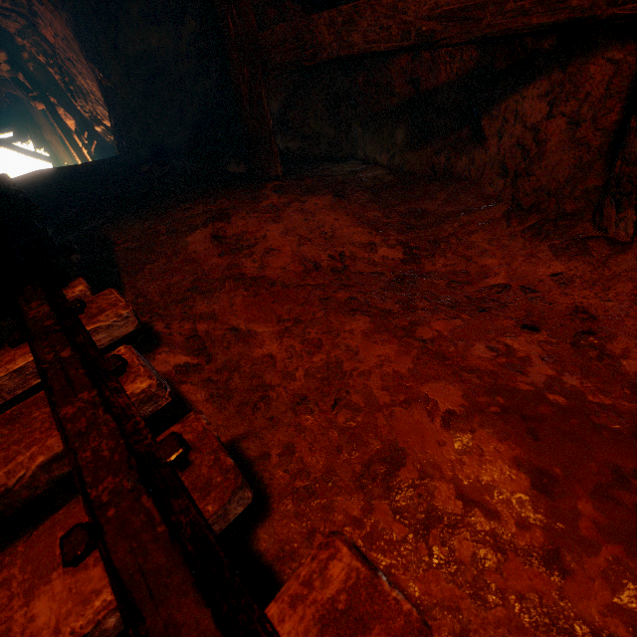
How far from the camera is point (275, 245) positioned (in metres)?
1.82

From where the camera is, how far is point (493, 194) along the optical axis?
1.74m

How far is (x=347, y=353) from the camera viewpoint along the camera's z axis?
1193 mm

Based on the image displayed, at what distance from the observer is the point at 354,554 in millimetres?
510

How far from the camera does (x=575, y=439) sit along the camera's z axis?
0.77 m

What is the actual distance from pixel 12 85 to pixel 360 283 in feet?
42.0

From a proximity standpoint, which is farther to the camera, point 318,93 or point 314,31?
point 318,93

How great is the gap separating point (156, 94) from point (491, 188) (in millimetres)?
4894

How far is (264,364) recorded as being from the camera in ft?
4.21

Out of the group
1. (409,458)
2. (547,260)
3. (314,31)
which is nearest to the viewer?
(409,458)

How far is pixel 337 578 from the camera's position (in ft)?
1.60

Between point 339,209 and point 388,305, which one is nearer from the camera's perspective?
point 388,305

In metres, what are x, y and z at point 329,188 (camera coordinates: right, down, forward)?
(0.08, -0.96, 2.36)

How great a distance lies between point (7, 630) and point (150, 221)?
235 centimetres

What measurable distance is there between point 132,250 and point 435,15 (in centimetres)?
207

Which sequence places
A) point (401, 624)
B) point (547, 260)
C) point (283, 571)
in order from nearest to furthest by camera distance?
point (401, 624)
point (283, 571)
point (547, 260)

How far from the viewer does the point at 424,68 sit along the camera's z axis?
207 centimetres

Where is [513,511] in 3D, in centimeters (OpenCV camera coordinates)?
(43, 43, 71)

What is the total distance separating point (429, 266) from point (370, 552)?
1.29 metres

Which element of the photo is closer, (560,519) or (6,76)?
(560,519)

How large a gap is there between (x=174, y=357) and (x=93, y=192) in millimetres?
3499

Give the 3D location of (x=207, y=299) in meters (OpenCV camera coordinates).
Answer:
(-0.57, -0.10, 1.63)

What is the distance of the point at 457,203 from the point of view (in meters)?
1.88
